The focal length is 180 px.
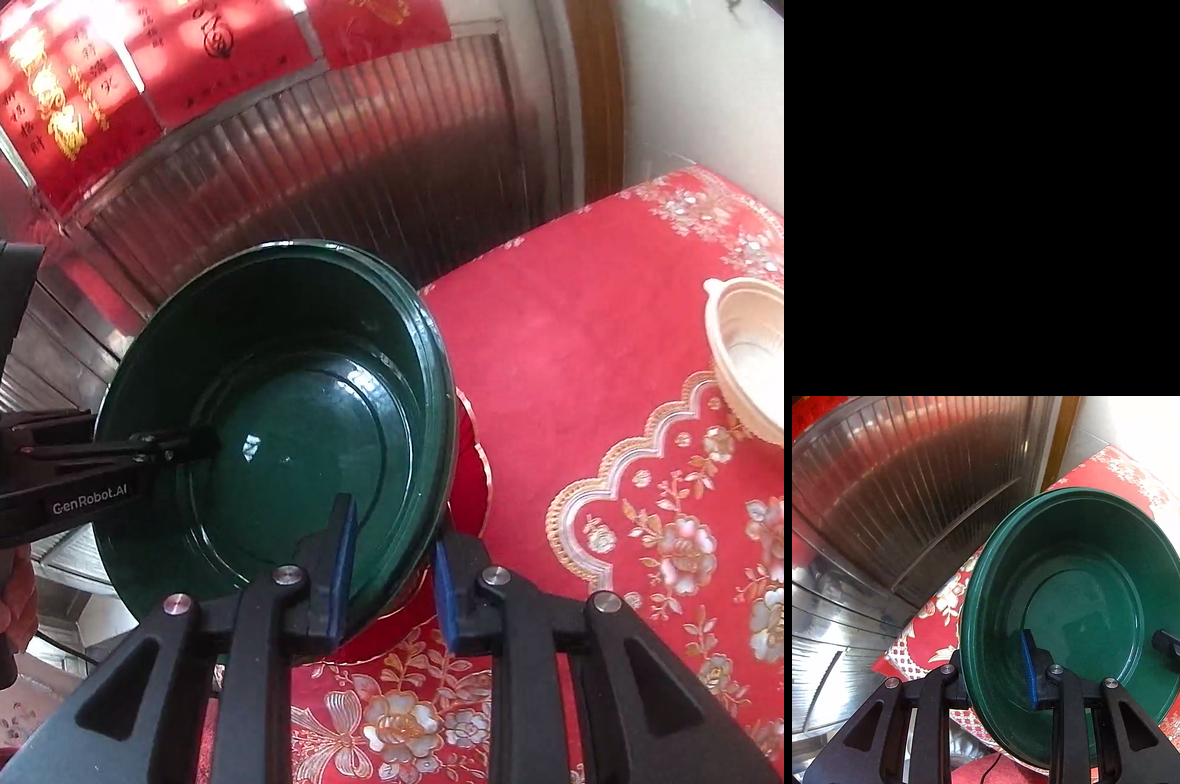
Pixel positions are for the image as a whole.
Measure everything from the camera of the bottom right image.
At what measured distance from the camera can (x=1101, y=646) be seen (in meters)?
0.126

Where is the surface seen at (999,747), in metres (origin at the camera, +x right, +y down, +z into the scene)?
(0.011, 0.184, 0.157)

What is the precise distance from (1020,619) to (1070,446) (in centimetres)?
78.3

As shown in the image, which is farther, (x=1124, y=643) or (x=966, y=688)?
(x=1124, y=643)

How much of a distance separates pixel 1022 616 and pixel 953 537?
18.96 inches

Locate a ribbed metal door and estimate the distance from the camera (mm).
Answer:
(897,500), 306 mm

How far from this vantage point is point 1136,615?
0.126m

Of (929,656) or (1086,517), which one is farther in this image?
(929,656)

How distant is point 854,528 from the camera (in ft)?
0.856

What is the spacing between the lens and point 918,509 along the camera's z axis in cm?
36.5

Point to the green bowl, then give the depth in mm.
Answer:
[1077,605], 131 mm

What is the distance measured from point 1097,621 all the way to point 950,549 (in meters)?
0.526

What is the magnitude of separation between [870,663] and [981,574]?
722mm

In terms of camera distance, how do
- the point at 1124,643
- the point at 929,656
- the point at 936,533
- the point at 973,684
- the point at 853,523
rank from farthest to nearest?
the point at 936,533, the point at 853,523, the point at 929,656, the point at 1124,643, the point at 973,684

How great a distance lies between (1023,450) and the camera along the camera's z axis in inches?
18.53

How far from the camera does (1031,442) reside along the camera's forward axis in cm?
45.8

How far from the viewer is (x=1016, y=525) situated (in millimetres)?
79

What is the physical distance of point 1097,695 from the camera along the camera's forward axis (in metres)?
0.056

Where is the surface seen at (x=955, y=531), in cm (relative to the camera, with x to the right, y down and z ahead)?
(-9.4, -17.8, 54.0)
